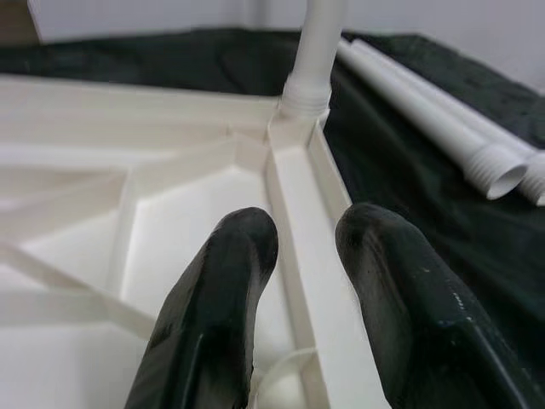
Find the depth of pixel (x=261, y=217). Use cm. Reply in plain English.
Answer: In this image, the depth of pixel (x=261, y=217) is roughly 9.0 centimeters.
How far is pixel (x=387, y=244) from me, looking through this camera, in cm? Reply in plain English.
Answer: The z-distance from the camera to pixel (x=387, y=244) is 7.2 centimeters.
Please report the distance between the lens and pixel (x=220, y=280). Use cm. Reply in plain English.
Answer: In this image, the depth of pixel (x=220, y=280) is roughly 6.4 centimeters.
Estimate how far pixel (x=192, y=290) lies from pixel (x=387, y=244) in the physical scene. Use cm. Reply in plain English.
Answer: Going straight from pixel (x=387, y=244) to pixel (x=192, y=290) covers 4.0 centimeters.
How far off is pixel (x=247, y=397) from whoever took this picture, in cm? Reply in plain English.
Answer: The camera sees pixel (x=247, y=397) at a depth of 7.1 centimeters.
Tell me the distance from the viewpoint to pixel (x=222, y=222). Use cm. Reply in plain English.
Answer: The estimated depth of pixel (x=222, y=222) from the camera is 8.5 centimeters.
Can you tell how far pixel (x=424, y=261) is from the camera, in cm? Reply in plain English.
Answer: Pixel (x=424, y=261) lies at roughly 6.6 centimeters from the camera.
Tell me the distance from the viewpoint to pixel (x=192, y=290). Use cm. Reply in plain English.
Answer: The photo places pixel (x=192, y=290) at a depth of 6.2 centimeters.
